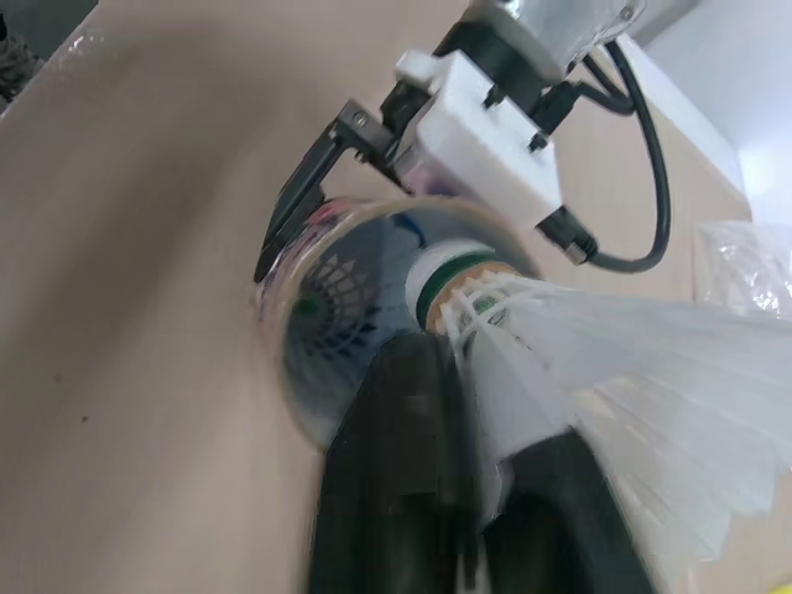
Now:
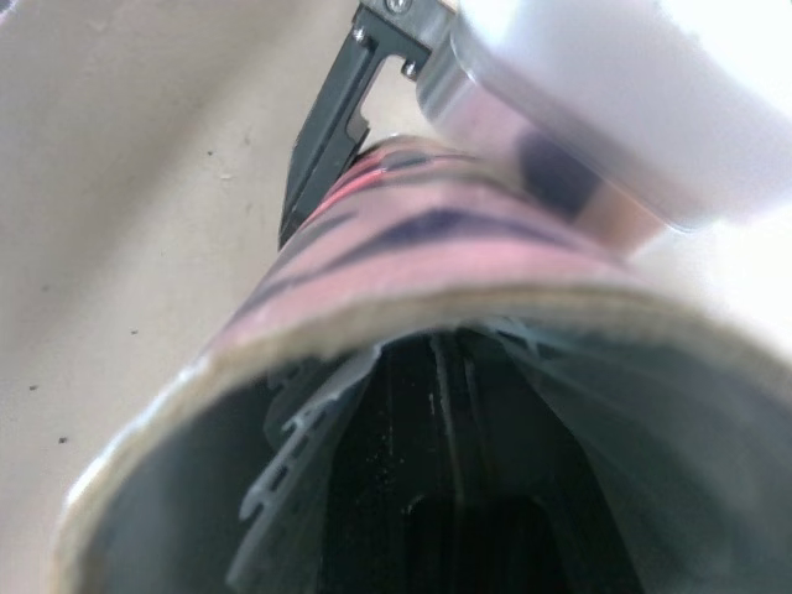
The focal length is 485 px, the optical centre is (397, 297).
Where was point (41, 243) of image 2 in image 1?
[67, 244]
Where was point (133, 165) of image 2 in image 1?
[135, 190]
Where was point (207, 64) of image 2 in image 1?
[187, 121]
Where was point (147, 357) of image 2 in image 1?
[154, 333]
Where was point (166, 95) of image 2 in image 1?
[158, 141]
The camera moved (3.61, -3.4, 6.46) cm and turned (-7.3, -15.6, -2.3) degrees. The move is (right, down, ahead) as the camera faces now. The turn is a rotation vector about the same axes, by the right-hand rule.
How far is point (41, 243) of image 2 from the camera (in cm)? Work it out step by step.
Same point in image 1: (67, 244)
Lens distortion: small
Corrected for the turn = (67, 244) rotated by (7.3, 15.6, 2.3) degrees = (232, 182)
Disparity in x = 232 − 41 = 191 px
Pixels from centre = 232 − 397 = -165 px
Depth = (focal length × move right − pixels from centre × move ahead) / disparity = (485 × 3.61 − (-165) × 6.46) / 191 = (1750.85 − (-1065.9)) / 191 = 2816.75 / 191 = 14.7 cm
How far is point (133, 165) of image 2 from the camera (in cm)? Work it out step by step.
Same point in image 1: (135, 190)
Lens distortion: small
Corrected for the turn = (135, 190) rotated by (7.3, 15.6, 2.3) degrees = (286, 130)
Disparity in x = 286 − 133 = 153 px
Pixels from centre = 286 − 397 = -111 px
Depth = (focal length × move right − pixels from centre × move ahead) / disparity = (485 × 3.61 − (-111) × 6.46) / 153 = (1750.85 − (-717.06)) / 153 = 2467.91 / 153 = 16.1 cm
